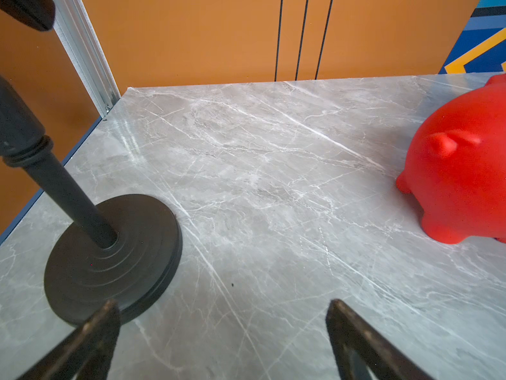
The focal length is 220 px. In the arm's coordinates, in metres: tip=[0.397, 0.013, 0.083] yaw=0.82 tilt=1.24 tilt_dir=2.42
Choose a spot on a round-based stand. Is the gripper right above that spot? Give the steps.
Round-based stand: at (127, 272)
Spot straight below the gripper: (232, 347)
Offset right in the image ≈ -0.079 m
Offset up in the image ≈ 0.042 m
Image right, in the arm's axes = (cos(yaw), sin(yaw)) = (cos(0.82), sin(0.82)) = (0.682, 0.731)
Image up, in the arm's axes = (-sin(yaw), cos(yaw)) = (-0.731, 0.682)
Move = offset right × image right + offset up × image up = -0.079 × (0.682, 0.731) + 0.042 × (-0.731, 0.682) = (-0.085, -0.029) m
New position = tip + move = (0.397, 0.013) + (-0.085, -0.029) = (0.312, -0.016) m
Length of the move = √((-0.085)² + (-0.029)²) = 0.090 m
Lined up (within 0.02 m)? 0.090 ≥ 0.02, so no
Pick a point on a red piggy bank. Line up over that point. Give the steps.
Red piggy bank: at (470, 174)
Spot straight below the gripper: (232, 347)
Offset right in the image ≈ 0.159 m
Offset up in the image ≈ 0.073 m
Image right, in the arm's axes = (cos(yaw), sin(yaw)) = (cos(0.82), sin(0.82)) = (0.682, 0.731)
Image up, in the arm's axes = (-sin(yaw), cos(yaw)) = (-0.731, 0.682)
Move = offset right × image right + offset up × image up = 0.159 × (0.682, 0.731) + 0.073 × (-0.731, 0.682) = (0.055, 0.166) m
New position = tip + move = (0.397, 0.013) + (0.055, 0.166) = (0.452, 0.179) m
Length of the move = √(0.055² + 0.166²) = 0.175 m
Lined up before the move (within 0.02 m)? 0.175 ≥ 0.02, so no
